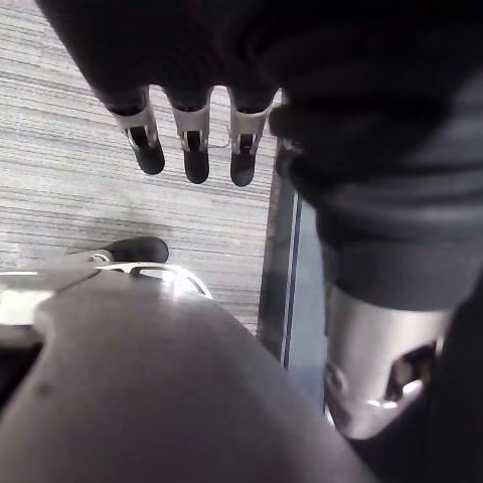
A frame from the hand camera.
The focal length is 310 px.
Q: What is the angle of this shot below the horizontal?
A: roughly 74 deg
